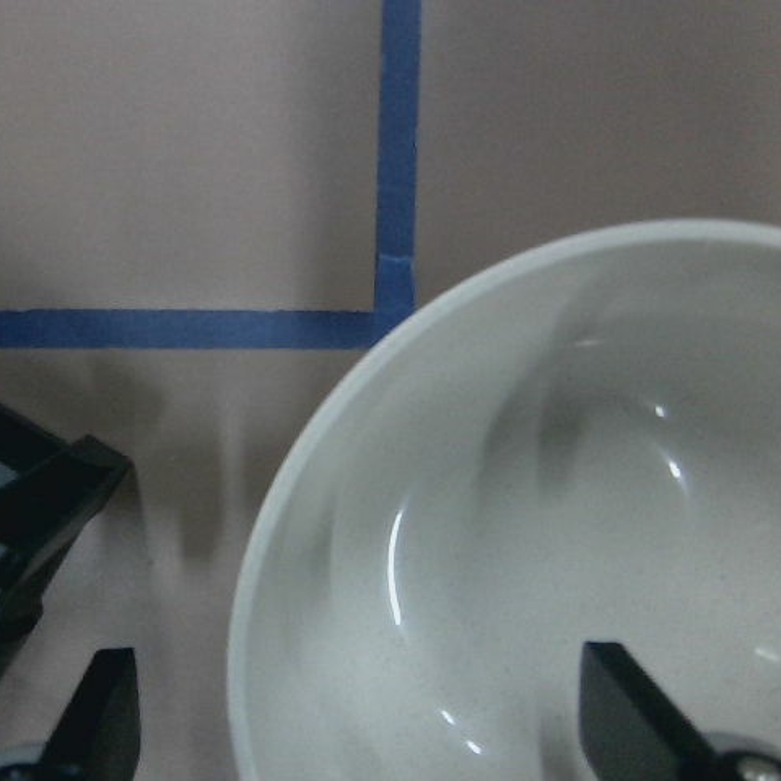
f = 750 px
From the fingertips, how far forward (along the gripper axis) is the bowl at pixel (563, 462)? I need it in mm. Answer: about 32 millimeters
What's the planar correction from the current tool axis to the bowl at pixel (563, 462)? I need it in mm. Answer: right 54 millimeters, then up 37 millimeters
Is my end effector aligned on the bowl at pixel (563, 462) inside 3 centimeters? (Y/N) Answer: N
